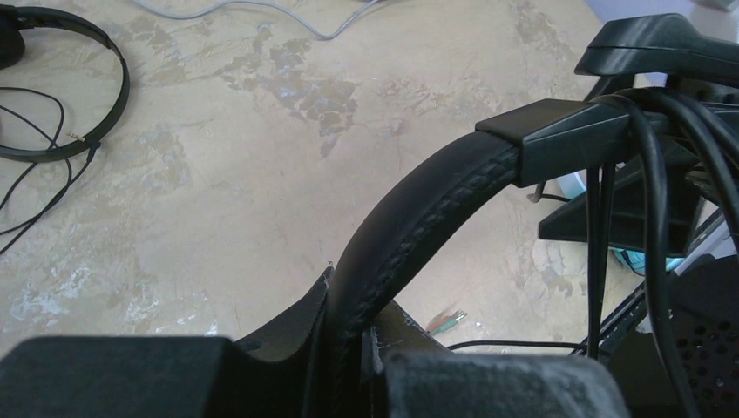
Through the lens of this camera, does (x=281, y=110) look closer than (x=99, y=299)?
No

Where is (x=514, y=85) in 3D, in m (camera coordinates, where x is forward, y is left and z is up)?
(0.564, -0.211, 0.192)

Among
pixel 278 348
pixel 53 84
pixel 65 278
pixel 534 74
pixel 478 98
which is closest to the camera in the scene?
pixel 278 348

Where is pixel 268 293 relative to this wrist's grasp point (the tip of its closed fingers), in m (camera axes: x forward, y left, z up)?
(0.245, 0.104, -0.061)

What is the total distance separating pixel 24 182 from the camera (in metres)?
0.368

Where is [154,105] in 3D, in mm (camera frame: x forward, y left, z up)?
(422, 251, 121)

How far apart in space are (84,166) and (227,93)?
0.554ft

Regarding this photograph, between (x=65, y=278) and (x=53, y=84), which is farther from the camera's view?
(x=53, y=84)

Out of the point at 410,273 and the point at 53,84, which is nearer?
the point at 410,273

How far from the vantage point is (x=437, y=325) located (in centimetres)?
42.7

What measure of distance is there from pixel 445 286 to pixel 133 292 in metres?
0.330

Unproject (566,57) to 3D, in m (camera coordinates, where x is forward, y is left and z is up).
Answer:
(0.610, -0.314, 0.254)

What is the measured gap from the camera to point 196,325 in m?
0.368

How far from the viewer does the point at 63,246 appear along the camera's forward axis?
360 mm

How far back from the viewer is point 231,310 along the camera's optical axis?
1.248ft

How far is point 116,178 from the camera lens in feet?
1.278

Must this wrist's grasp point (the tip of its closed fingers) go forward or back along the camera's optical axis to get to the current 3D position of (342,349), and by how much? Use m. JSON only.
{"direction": "back", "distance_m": 0.065}

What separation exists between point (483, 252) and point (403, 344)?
41.1cm

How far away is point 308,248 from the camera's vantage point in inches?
16.45

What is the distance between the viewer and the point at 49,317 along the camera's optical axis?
0.341m

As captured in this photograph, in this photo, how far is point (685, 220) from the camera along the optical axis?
0.210m

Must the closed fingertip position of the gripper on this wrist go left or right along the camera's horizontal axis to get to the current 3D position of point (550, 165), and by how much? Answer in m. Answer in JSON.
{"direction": "right", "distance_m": 0.044}

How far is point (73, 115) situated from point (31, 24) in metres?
0.098

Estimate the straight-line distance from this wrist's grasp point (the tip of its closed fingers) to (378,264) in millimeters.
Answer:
70

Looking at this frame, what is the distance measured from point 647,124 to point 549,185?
19.09 inches

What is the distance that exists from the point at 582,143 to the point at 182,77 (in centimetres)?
47.6

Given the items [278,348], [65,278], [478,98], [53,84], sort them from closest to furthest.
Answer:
[278,348] < [65,278] < [53,84] < [478,98]
